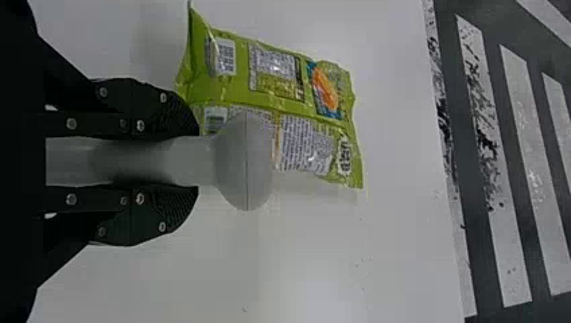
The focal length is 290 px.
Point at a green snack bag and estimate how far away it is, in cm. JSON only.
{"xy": [240, 76], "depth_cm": 28.0}
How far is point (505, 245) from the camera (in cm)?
206.1
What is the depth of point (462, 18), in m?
2.501
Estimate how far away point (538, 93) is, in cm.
306.7
